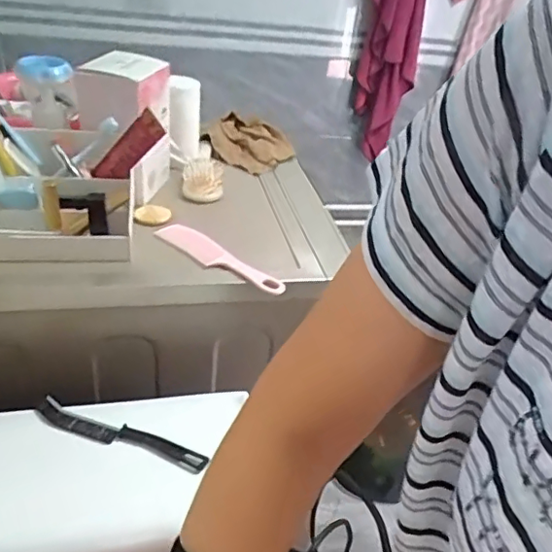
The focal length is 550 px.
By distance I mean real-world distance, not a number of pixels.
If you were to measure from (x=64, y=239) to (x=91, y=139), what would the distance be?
0.507 feet

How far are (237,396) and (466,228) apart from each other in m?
0.481

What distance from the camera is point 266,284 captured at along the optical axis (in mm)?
698

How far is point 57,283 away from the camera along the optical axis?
0.657 metres

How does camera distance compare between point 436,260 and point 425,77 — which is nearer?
point 436,260

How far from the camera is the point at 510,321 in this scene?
9.21 inches

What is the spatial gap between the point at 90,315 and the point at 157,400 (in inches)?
5.18

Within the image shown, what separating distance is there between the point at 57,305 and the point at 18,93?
469mm

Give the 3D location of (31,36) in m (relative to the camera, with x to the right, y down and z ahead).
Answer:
(-0.649, -0.636, 1.532)

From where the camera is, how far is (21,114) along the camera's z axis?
907mm

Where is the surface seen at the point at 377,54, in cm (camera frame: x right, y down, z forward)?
(34.4, -74.5, 190.2)

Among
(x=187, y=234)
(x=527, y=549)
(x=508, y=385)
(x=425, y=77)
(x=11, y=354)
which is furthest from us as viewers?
(x=425, y=77)

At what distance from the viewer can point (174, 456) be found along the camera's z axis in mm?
612

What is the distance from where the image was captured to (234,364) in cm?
77.4

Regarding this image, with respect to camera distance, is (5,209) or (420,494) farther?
(5,209)

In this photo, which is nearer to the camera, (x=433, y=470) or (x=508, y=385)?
(x=508, y=385)

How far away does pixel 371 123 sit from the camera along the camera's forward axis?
81.22 inches

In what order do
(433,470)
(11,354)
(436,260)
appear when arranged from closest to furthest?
(436,260) < (433,470) < (11,354)

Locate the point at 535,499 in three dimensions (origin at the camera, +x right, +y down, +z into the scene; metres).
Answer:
(0.100, 0.086, 0.207)

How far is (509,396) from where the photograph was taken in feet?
0.766

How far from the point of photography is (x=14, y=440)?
2.126 ft

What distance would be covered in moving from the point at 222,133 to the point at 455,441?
0.825 meters

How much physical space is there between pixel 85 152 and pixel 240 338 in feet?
1.029
